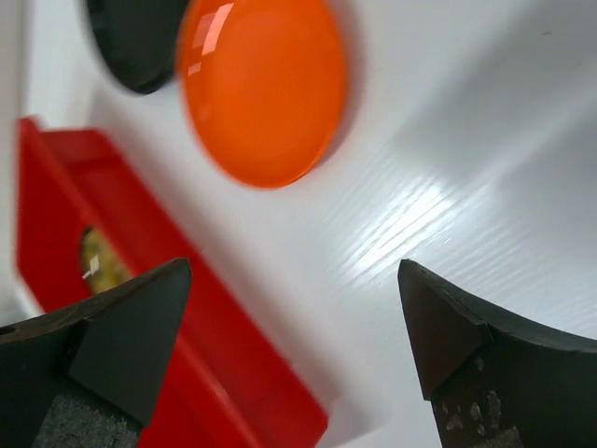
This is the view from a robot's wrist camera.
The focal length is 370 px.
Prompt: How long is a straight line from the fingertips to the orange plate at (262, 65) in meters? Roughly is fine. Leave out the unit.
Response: 0.17

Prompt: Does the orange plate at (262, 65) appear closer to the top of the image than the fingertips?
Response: yes

